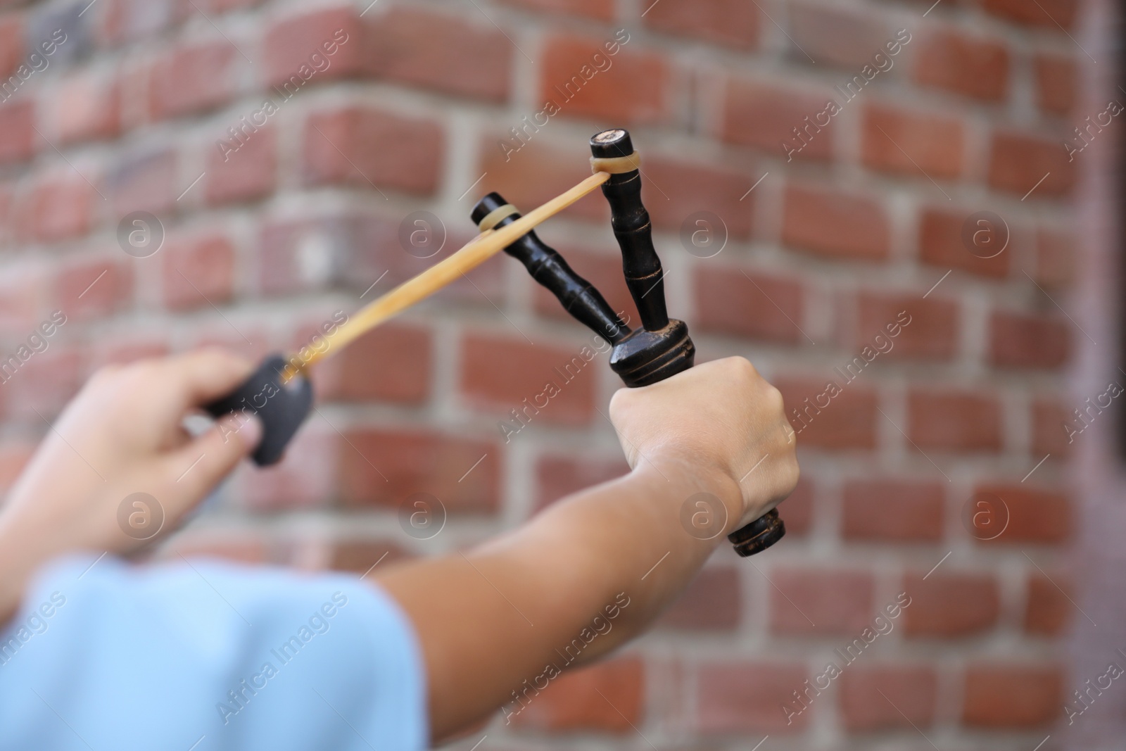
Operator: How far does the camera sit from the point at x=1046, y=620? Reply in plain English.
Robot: The point at x=1046, y=620 sits 9 feet from the camera.
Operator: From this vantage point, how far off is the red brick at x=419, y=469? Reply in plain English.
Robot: The range from the camera to the red brick at x=419, y=469 is 7 feet.
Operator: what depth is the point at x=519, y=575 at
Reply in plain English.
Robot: The point at x=519, y=575 lies at roughly 5 feet from the camera.
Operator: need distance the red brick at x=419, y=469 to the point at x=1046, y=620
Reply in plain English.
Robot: distance from the red brick at x=419, y=469 to the point at x=1046, y=620 is roughly 4 feet
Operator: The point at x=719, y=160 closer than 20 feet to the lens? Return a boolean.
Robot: true
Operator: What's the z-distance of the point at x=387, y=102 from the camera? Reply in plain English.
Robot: Judging by eye, the point at x=387, y=102 is 7 feet from the camera.
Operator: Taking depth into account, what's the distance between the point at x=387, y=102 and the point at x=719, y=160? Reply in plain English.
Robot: The point at x=387, y=102 and the point at x=719, y=160 sit about 2 feet from each other.
